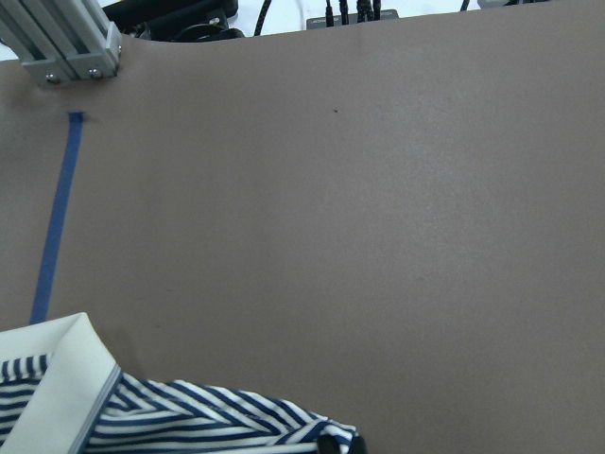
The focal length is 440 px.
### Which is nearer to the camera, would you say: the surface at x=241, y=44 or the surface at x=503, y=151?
Pretty sure it's the surface at x=503, y=151.

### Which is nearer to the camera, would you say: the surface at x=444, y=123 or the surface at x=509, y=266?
Pretty sure it's the surface at x=509, y=266.

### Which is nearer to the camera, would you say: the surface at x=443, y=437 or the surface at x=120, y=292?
Pretty sure it's the surface at x=443, y=437.

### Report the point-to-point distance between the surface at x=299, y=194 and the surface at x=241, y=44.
The distance is about 138 millimetres.

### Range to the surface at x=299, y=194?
It's about 276 millimetres away.

